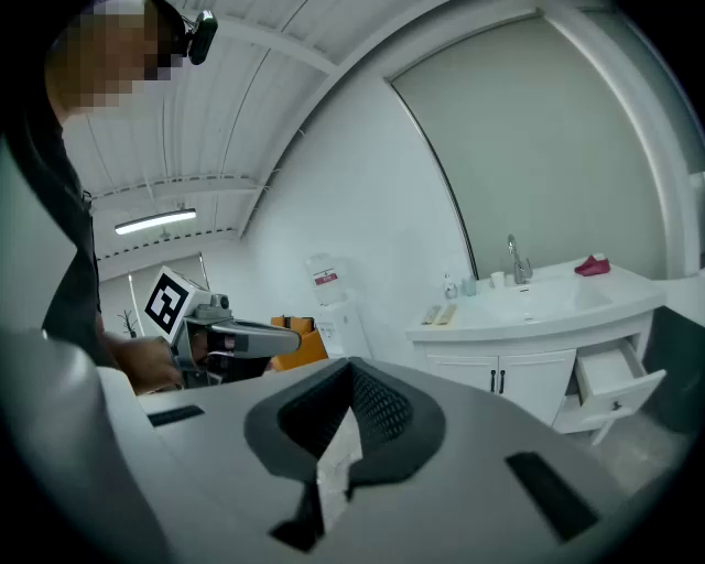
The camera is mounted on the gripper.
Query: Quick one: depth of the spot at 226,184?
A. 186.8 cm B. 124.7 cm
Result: A
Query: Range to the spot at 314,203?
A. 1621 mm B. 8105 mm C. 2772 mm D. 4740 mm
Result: A
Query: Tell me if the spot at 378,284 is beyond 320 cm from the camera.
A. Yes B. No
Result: B
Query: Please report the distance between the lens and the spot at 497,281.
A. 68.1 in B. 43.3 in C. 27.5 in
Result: C
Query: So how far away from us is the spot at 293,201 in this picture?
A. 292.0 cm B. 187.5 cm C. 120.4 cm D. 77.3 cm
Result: B
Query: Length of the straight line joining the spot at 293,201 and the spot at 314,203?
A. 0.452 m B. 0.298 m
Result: A
